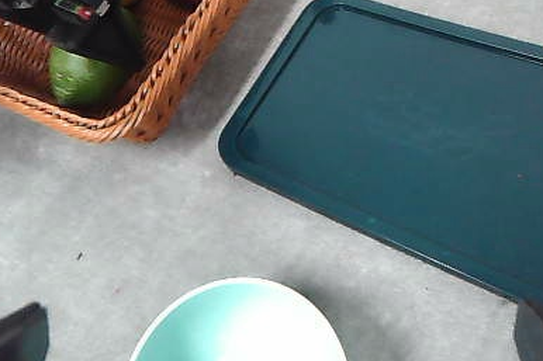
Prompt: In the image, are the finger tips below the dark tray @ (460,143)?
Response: yes

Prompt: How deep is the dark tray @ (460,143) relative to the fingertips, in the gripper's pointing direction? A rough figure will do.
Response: 28 centimetres

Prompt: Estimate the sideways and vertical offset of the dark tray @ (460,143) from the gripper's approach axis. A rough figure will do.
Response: 11 centimetres right, then 6 centimetres down

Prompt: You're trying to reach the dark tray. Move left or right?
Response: right

